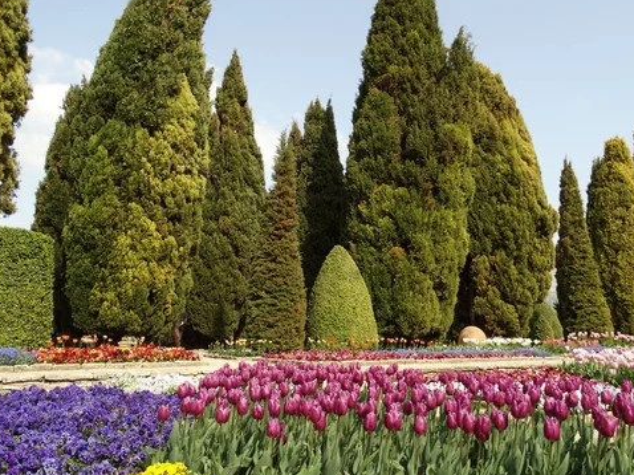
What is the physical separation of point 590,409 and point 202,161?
43.6 feet

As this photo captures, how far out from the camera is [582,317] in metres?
23.5

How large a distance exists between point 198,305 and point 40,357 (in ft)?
27.4

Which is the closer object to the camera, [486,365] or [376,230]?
[486,365]

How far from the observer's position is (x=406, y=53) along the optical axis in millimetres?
19887

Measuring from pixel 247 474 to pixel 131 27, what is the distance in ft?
45.8

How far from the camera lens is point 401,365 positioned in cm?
1324

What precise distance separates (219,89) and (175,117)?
291 inches

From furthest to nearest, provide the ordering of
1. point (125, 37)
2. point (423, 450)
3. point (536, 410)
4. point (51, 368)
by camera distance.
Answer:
point (125, 37)
point (51, 368)
point (536, 410)
point (423, 450)

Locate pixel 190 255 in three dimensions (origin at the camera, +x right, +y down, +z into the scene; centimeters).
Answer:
(-334, 47, 1617)

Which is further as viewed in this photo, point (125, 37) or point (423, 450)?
point (125, 37)

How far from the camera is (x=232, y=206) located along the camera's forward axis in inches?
814

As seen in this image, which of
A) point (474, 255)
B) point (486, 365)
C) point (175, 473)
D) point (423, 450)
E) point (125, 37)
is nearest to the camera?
point (175, 473)

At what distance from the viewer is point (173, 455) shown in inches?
169

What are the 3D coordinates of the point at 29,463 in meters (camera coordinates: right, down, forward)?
(-2.03, 1.60, 4.42)

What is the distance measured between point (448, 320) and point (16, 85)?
13.8 metres

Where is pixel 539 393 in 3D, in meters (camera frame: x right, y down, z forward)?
(1.83, 1.28, 4.96)

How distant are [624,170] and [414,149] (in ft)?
41.4

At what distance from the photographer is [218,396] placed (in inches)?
217

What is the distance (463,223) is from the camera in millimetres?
19899

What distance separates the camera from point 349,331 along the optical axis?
15.7 metres

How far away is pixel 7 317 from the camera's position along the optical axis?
12620 millimetres

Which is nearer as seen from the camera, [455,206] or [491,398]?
[491,398]
